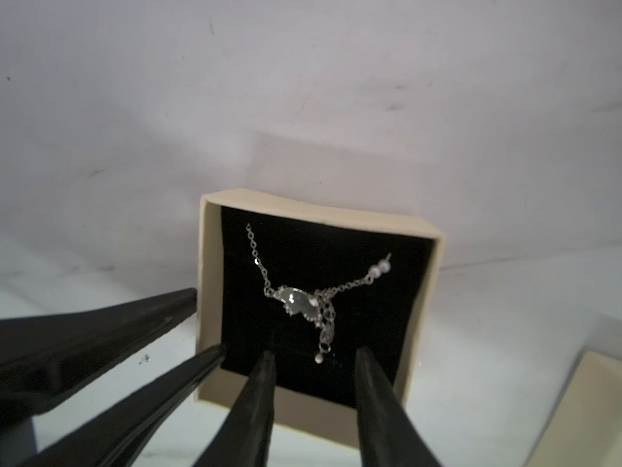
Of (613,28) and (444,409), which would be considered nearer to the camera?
(613,28)

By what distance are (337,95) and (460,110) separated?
52mm

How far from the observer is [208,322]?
11.8 centimetres

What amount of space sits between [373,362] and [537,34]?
0.423 ft

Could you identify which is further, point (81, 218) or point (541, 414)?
point (81, 218)

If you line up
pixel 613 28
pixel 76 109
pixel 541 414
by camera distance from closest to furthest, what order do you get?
1. pixel 613 28
2. pixel 541 414
3. pixel 76 109

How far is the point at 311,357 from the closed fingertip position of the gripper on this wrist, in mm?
33

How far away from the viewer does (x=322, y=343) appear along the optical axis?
0.416 feet

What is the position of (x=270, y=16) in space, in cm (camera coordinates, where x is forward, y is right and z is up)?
(11.4, -1.8, 9.1)

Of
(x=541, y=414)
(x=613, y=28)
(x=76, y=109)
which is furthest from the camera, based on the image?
(x=76, y=109)

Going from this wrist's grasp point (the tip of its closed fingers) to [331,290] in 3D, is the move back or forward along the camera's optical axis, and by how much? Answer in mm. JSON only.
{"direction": "forward", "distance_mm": 25}

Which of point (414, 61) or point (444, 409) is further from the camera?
point (444, 409)

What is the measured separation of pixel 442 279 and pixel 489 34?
95 mm

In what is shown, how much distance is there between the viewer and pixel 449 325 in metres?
0.122

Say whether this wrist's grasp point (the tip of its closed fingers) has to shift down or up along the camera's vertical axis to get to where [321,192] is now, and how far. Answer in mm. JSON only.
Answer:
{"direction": "up", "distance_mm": 66}

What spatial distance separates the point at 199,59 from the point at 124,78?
4.4 centimetres

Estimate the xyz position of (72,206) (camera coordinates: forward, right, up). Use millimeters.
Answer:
(153, -140, 15)

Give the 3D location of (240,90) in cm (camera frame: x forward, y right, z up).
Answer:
(12.2, -3.4, 6.3)

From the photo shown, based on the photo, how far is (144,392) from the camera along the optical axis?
8.3 centimetres

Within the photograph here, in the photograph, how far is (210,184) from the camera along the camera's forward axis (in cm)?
13.3

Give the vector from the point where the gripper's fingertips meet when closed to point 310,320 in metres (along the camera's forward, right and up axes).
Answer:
(0.027, -0.001, 0.010)

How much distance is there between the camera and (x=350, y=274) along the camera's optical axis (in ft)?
0.389

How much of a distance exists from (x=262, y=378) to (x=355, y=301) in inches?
2.13

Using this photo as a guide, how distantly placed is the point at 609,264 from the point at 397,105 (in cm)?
10.4

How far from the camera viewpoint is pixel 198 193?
135 mm

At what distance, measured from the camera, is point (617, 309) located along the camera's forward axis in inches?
4.22

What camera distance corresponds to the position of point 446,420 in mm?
130
